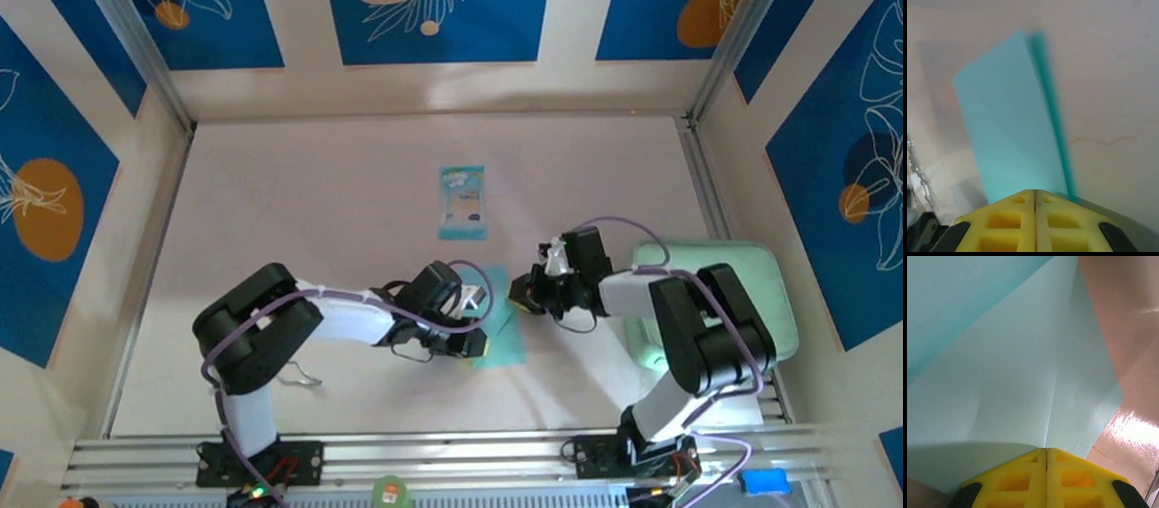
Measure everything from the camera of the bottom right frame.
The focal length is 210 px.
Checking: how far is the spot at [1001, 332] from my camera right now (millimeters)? 74 millimeters
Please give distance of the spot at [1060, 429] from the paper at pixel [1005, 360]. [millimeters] 46 millimeters
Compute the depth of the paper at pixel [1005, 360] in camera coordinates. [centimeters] 7.6 centimeters
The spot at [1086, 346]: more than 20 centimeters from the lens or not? no
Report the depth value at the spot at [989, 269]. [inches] 2.7 inches
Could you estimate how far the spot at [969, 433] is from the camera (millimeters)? 71 millimeters
